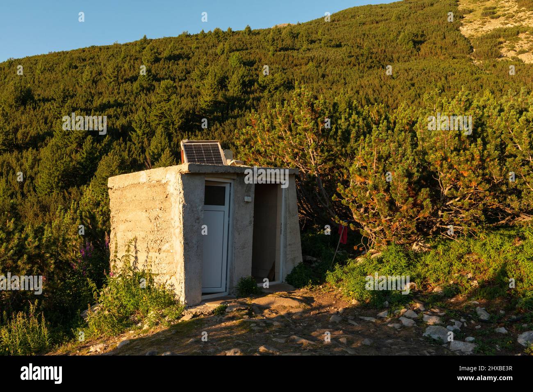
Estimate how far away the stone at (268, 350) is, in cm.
473.8
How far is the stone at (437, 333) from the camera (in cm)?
581.2
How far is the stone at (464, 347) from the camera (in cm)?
537.9
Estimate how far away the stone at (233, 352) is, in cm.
464.1
